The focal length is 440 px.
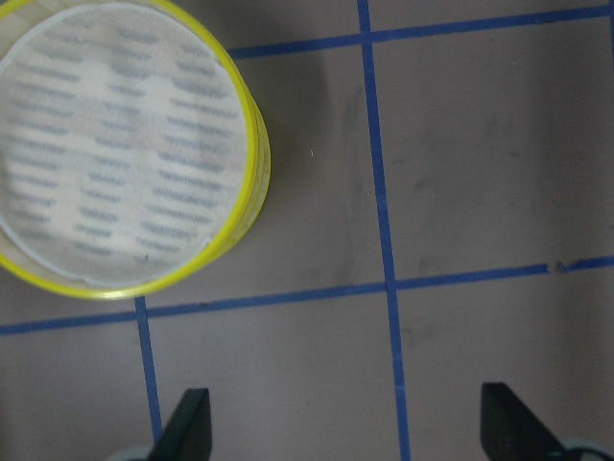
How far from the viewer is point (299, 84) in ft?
1.370

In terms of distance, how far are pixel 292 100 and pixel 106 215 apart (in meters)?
0.194

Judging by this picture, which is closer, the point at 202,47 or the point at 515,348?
the point at 202,47

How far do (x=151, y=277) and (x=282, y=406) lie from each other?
0.650 feet

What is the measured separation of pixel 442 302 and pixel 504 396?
12.17 inches

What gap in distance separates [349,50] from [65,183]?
0.888 feet

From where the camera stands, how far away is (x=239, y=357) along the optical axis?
17.18 inches

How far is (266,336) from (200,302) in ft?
0.239

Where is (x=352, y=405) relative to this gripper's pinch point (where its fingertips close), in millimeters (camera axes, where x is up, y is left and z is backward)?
(-117, -29, -281)

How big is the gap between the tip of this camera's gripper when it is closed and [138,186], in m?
0.246

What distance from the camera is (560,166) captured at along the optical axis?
0.424 metres

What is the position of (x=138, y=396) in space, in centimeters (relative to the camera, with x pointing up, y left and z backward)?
(-16.7, 17.3, -43.9)

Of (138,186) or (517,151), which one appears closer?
(138,186)

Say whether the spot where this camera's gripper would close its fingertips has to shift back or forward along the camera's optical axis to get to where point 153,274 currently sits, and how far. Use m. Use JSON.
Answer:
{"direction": "forward", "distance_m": 0.174}

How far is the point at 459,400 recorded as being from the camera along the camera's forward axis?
1.446 feet

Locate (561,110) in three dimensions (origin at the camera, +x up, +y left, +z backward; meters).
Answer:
(0.111, -0.237, -0.420)

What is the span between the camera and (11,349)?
434 mm

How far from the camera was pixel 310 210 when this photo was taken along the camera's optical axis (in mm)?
426

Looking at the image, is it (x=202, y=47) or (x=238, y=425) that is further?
(x=238, y=425)

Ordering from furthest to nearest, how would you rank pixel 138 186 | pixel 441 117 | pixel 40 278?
pixel 441 117, pixel 138 186, pixel 40 278

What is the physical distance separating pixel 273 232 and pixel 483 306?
217mm

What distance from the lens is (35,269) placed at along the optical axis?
1.036 feet

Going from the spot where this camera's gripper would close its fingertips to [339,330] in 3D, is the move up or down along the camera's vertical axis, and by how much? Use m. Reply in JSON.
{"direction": "down", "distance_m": 0.041}

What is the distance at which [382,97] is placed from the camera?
0.419m

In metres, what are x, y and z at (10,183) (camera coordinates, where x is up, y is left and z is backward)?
(0.033, 0.229, -0.334)

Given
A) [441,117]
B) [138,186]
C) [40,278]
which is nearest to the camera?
[40,278]

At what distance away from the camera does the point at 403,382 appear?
0.439 meters
